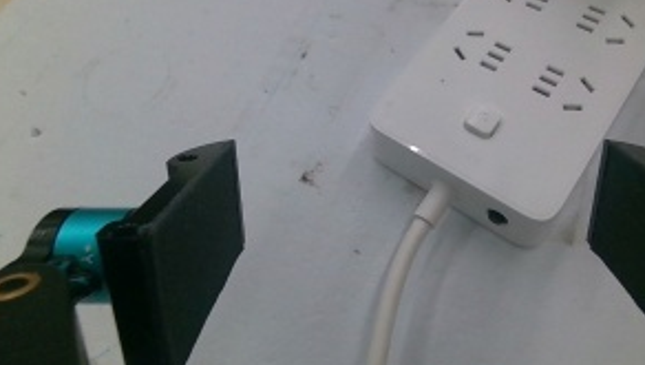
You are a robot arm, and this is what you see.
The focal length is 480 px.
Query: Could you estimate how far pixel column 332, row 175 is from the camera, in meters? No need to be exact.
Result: 0.23 m
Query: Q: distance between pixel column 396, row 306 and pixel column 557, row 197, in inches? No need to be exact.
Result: 3 in
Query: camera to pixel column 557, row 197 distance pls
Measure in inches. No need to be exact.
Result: 7 in
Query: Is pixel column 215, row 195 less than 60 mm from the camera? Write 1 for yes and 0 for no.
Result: 0
